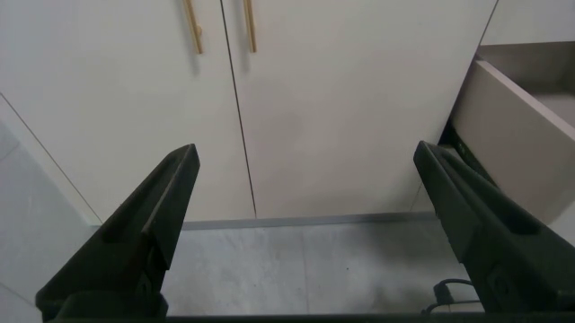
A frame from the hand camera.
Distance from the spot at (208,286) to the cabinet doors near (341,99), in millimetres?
564 mm

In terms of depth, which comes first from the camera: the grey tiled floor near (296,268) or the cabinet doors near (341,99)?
the cabinet doors

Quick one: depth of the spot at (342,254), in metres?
0.799 m

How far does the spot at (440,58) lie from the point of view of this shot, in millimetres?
492 mm

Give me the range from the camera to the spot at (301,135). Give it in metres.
0.588 m

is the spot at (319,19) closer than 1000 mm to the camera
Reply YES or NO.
YES

